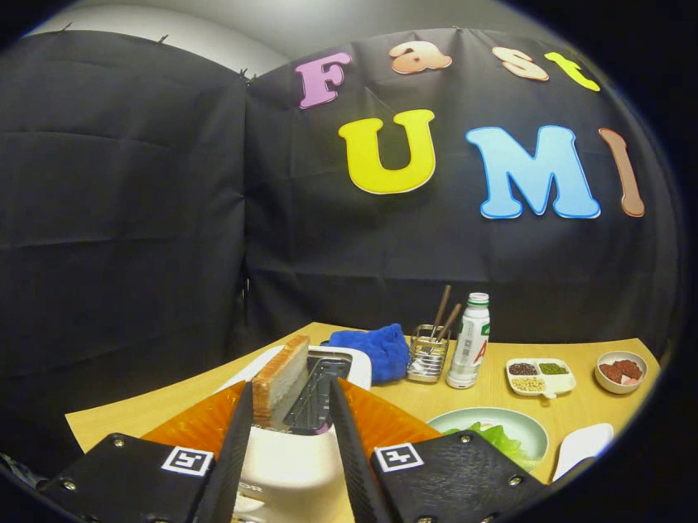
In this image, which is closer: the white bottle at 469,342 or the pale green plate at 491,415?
The pale green plate
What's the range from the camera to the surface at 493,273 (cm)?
65.1cm
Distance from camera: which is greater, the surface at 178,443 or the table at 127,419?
The table at 127,419
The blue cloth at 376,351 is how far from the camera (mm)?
507mm
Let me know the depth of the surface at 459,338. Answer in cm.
45.6cm
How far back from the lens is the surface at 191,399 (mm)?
346mm
